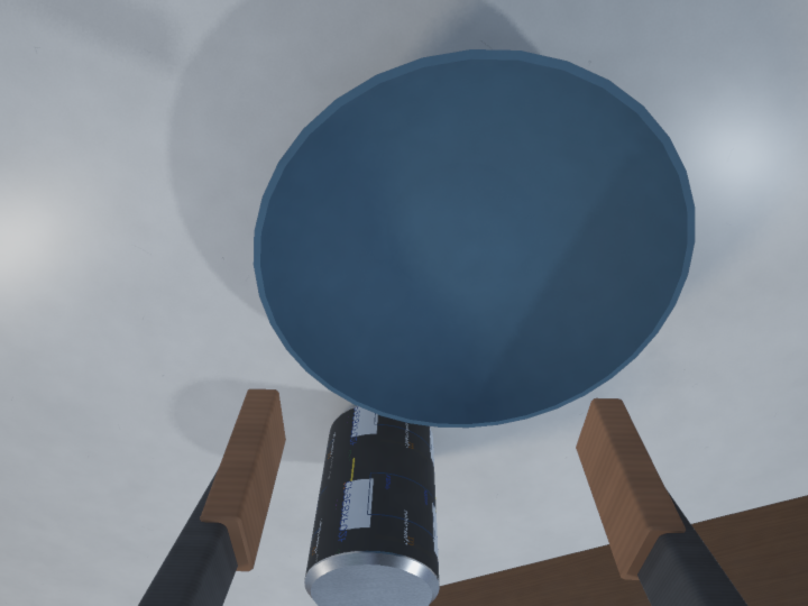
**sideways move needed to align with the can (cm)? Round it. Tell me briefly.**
Approximately 2 cm to the left.

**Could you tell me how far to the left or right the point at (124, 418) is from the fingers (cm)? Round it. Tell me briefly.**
About 21 cm to the left, I think.

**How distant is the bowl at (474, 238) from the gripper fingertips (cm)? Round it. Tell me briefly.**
The gap is 16 cm.

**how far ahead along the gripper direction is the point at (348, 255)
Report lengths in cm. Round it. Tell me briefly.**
About 15 cm.

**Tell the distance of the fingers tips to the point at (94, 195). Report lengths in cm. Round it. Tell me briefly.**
Distance is 23 cm.

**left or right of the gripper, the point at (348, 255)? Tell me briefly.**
My answer: left.

